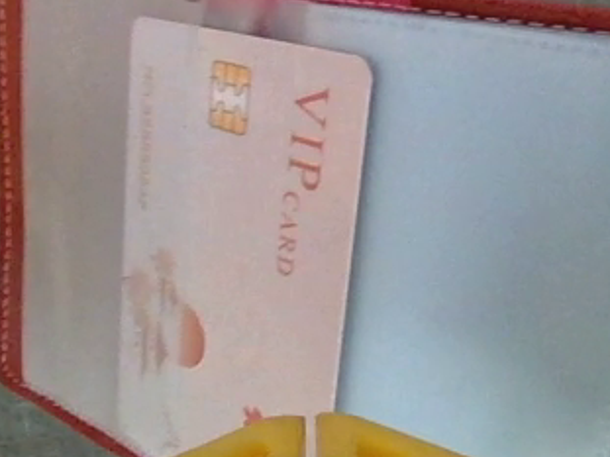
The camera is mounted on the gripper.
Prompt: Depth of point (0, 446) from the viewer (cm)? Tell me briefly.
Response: Roughly 21.4 centimetres from the viewpoint.

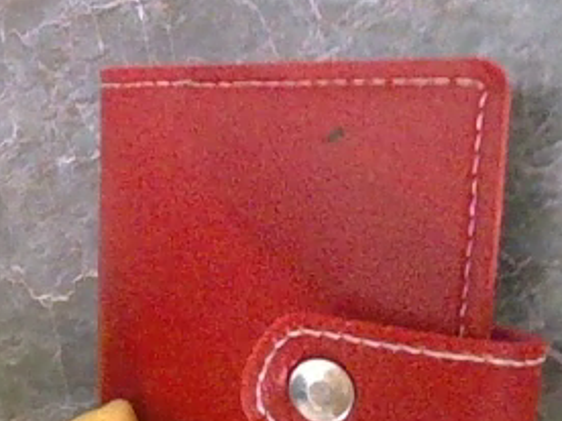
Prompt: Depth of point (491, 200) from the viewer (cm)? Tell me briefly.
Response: Roughly 11.2 centimetres from the viewpoint.

